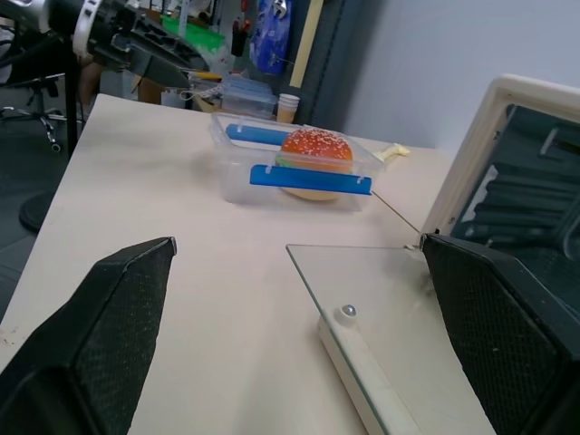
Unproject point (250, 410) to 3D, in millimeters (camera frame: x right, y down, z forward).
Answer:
(-18, 103, 188)

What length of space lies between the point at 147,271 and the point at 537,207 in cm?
37.6

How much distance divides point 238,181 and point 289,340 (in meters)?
0.192

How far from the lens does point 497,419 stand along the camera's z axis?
0.067m

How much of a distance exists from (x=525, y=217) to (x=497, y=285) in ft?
1.088

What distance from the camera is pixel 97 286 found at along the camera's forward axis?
6.6cm

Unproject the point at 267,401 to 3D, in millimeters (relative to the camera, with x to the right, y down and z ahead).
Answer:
(-9, 102, 195)

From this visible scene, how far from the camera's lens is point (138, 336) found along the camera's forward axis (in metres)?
0.074

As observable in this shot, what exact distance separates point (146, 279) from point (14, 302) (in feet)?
0.596

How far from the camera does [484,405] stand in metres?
0.071

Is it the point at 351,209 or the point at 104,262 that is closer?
the point at 104,262

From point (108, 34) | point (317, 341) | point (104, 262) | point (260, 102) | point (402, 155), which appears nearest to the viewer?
point (104, 262)

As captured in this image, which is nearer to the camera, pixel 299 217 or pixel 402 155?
pixel 299 217

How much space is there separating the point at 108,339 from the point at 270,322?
0.194m

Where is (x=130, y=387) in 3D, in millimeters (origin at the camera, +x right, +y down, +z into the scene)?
(-31, 34, 70)

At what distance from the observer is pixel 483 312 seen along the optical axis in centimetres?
7.2

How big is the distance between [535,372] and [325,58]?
115.5 cm

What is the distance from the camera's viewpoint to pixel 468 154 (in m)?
0.297

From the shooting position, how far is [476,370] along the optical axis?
74 mm

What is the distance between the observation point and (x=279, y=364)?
0.713 feet

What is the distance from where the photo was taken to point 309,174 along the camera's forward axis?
387 millimetres

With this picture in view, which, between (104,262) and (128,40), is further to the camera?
(128,40)

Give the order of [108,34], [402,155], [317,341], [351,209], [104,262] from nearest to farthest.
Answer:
1. [104,262]
2. [317,341]
3. [108,34]
4. [351,209]
5. [402,155]
